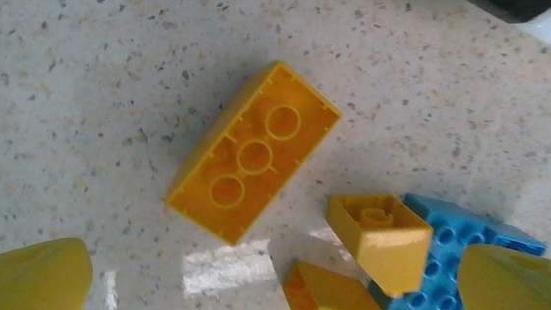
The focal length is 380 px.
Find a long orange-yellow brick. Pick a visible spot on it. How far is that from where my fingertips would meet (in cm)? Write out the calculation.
Where the fingertips would meet: at (273, 262), depth: about 9.3 cm
Long orange-yellow brick: at (254, 151), depth: about 13.7 cm
Ahead = object depth - fingertip depth = 13.7 - 9.3 = 4.4 cm
Right of the fingertips: about -0.6 cm
Down from the fingertips: about -2.4 cm
Straight-line distance = sqrt(ahead^2 + right^2 + down^2) = sqrt(4.4^2 + (-0.6)^2 + (-2.4)^2) = 5.0 cm
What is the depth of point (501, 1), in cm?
12.9
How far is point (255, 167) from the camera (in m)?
0.137
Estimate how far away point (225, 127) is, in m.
0.131
